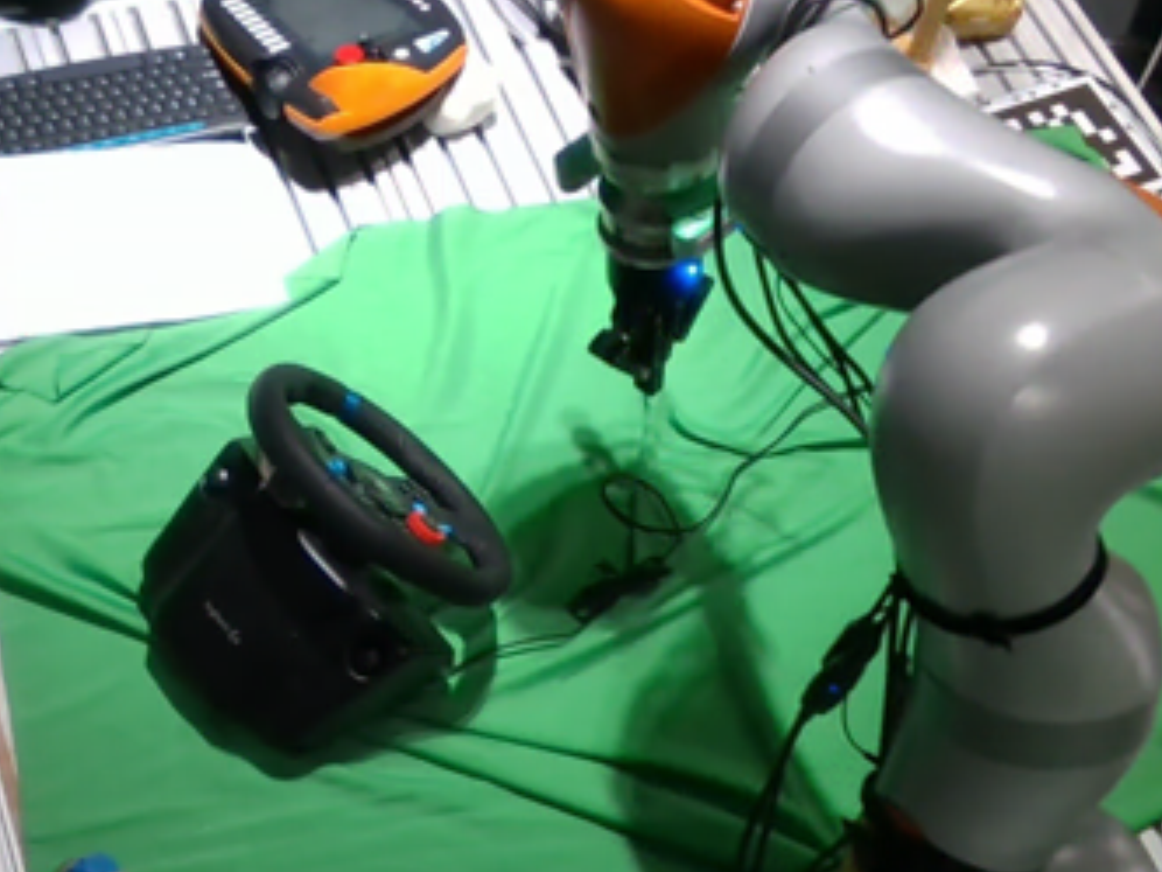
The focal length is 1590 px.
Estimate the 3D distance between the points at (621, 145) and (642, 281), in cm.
13.6
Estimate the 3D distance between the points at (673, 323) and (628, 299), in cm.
6.9
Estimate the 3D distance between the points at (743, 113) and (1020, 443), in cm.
28.2
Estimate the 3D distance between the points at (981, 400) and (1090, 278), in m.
0.09
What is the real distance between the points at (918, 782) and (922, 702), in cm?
4.8
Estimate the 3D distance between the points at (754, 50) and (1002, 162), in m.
0.23
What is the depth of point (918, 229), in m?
0.87
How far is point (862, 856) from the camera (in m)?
0.97
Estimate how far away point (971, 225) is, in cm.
85.8
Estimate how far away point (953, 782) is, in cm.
91.0
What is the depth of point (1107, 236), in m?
0.79
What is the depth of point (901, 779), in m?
0.95
